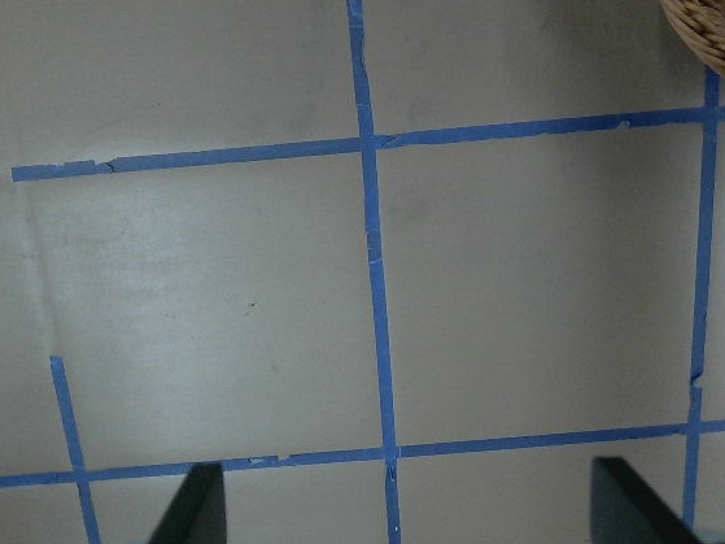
What's the 3D distance the spot at pixel (x=265, y=85) to the spot at pixel (x=101, y=255)?
a) 0.489 metres
b) 0.833 metres
c) 0.169 metres
d) 0.287 metres
Answer:
c) 0.169 metres
What's the camera's distance to the spot at pixel (x=265, y=85)?
a) 0.402 metres
b) 0.855 metres
Answer:
a) 0.402 metres
Let me know the depth of the spot at pixel (x=101, y=255).
a) 0.631 metres
b) 0.432 metres
c) 0.924 metres
d) 0.295 metres
Answer:
b) 0.432 metres
How far from the camera would you say the spot at pixel (x=188, y=46) is?
a) 0.222 metres
b) 0.395 metres
Answer:
b) 0.395 metres
I want the depth gap: how far behind the spot at pixel (x=442, y=59) is the spot at pixel (x=249, y=413)?
a) 0.140 metres
b) 0.067 metres
Answer:
b) 0.067 metres
Give me the range from the camera to the spot at pixel (x=484, y=197).
a) 0.784 metres
b) 0.423 metres
c) 0.228 metres
d) 1.452 metres
Answer:
b) 0.423 metres
What distance separates the spot at pixel (x=590, y=61) from the camera?
a) 0.098 metres
b) 0.198 metres
c) 0.809 metres
d) 0.400 metres
Answer:
d) 0.400 metres
